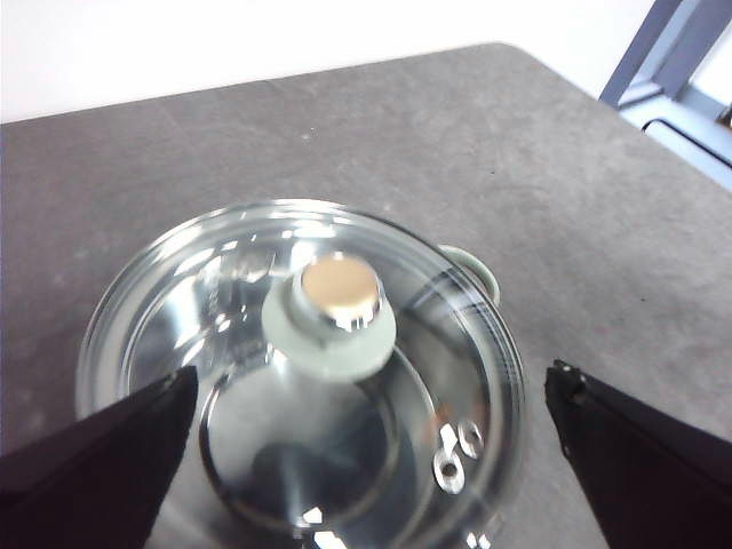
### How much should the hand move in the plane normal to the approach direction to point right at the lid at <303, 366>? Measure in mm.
The sideways and vertical offset from the gripper's axis to the lid at <303, 366> is 35 mm left and 61 mm down.

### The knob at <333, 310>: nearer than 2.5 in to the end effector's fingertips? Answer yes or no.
No.

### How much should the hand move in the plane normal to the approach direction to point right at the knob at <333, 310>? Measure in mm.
Move the gripper 20 mm left and 32 mm down.

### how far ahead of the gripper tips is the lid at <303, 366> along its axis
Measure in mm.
110 mm in the pointing direction.

